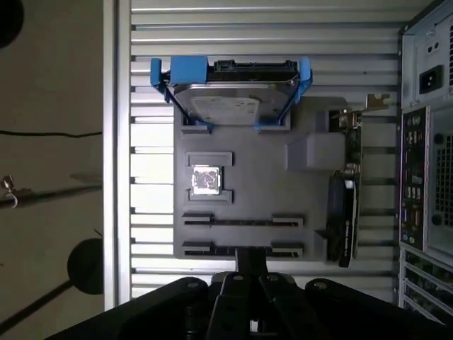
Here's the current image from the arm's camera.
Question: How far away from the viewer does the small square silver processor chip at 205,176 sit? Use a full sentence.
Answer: The distance between the lens and the small square silver processor chip at 205,176 is 34.1 centimeters.

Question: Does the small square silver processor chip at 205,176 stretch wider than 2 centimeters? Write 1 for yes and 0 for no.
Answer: 1

